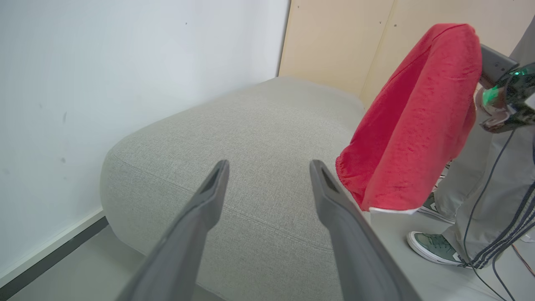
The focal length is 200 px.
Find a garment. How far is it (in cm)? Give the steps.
Pixel: (413, 130)
Edges: (380, 92), (460, 149)
Size in pixels = sqrt((460 - 380)**2 + (149 - 92)**2) = 98 px
Real size ~ 10.3 cm
Distance from the camera = focal length * real size / size in pixels = 200 * 10.3 / 98 = 21.0 cm
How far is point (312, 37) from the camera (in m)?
1.34
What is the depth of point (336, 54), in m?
1.36
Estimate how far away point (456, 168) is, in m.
0.77
